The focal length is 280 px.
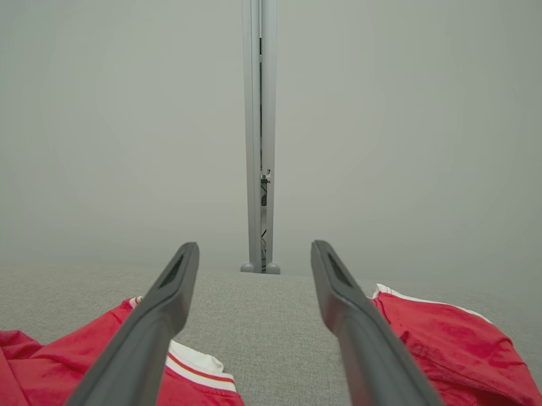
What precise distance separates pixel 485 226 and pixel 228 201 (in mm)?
629

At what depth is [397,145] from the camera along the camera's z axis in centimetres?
66.2

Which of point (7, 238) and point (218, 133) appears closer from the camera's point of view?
point (218, 133)

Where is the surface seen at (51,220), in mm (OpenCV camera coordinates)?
(-640, 50, 755)

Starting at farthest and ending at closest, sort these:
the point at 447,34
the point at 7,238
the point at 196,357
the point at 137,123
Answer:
the point at 7,238 > the point at 137,123 > the point at 447,34 > the point at 196,357

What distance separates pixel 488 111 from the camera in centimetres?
62.9

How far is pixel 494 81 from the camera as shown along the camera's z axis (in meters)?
0.615

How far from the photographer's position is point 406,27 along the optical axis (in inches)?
23.79

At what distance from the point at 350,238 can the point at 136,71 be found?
65.7 cm

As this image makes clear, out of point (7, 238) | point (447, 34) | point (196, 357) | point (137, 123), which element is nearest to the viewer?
point (196, 357)

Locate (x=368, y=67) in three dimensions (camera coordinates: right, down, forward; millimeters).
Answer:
(205, -288, 628)

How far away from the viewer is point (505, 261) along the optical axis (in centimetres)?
70.8

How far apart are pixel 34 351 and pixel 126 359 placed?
0.818 feet

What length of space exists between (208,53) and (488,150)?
25.96 inches

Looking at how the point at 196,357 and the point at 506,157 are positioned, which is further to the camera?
the point at 506,157

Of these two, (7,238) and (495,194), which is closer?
(495,194)

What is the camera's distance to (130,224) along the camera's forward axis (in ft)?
2.451

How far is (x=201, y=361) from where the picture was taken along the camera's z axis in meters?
0.258

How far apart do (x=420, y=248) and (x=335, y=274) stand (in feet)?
2.396

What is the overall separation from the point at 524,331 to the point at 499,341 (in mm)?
123

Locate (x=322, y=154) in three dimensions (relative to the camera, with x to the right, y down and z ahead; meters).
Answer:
(0.118, -0.113, 0.682)

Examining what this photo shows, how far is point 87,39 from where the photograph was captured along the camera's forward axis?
24.91 inches

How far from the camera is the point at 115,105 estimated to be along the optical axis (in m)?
0.668
